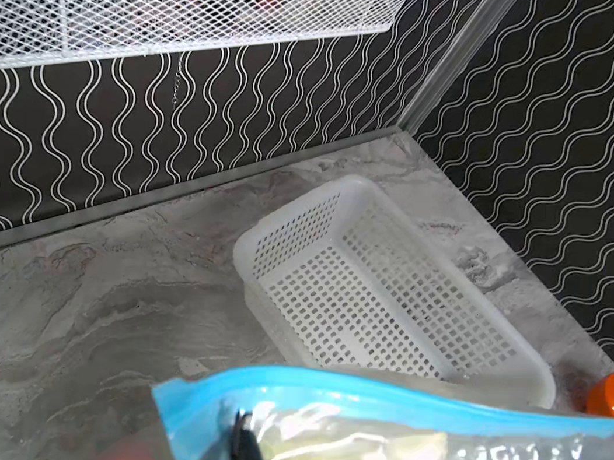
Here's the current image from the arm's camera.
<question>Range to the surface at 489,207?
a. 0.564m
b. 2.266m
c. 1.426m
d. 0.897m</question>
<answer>d.</answer>
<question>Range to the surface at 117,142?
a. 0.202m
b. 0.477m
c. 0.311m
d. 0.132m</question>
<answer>b.</answer>
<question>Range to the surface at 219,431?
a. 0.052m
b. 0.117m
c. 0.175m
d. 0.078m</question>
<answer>d.</answer>
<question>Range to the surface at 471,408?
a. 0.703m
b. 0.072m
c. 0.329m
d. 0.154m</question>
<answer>d.</answer>
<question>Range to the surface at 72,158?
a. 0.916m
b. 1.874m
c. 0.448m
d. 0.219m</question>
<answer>c.</answer>
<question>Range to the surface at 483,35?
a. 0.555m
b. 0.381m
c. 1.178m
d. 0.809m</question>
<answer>d.</answer>
